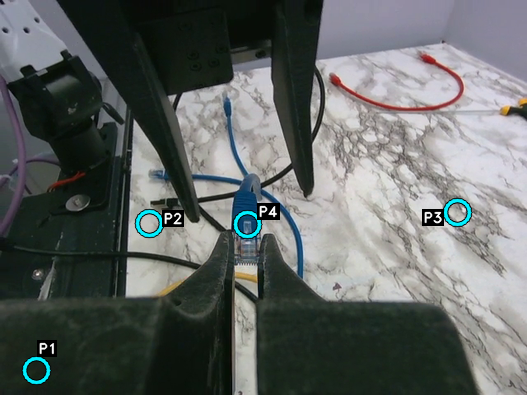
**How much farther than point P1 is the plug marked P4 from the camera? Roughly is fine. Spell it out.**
eleven centimetres

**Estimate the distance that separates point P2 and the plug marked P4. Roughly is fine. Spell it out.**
twenty-eight centimetres

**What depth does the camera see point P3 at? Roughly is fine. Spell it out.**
thirty-nine centimetres

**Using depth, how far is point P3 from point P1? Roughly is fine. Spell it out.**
forty-four centimetres

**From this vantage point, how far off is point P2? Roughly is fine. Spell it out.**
thirty-nine centimetres

